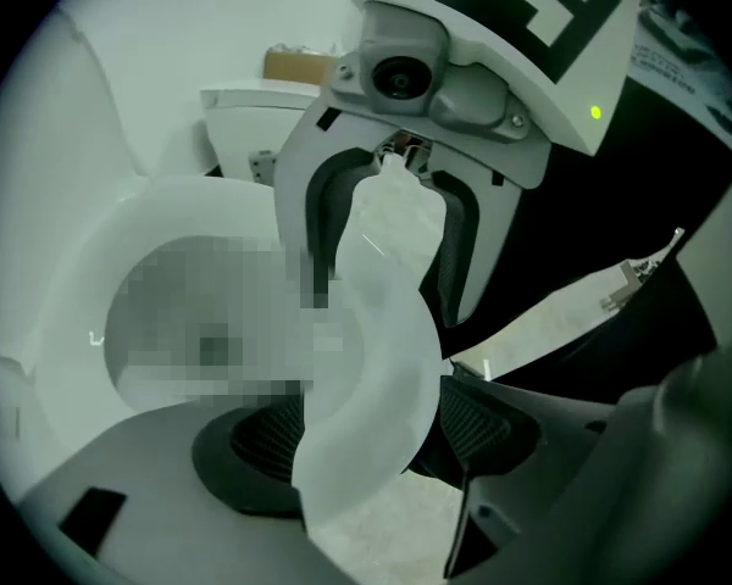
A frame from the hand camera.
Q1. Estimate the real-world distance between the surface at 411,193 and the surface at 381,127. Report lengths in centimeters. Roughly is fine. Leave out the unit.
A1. 121

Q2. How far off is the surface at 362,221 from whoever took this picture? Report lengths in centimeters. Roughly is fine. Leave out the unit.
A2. 82

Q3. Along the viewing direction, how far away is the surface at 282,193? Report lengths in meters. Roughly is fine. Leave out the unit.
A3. 0.09

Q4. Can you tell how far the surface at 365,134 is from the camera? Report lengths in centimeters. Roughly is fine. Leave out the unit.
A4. 8

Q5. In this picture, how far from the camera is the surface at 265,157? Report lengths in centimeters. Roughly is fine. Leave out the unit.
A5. 29

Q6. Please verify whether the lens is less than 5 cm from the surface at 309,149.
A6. No

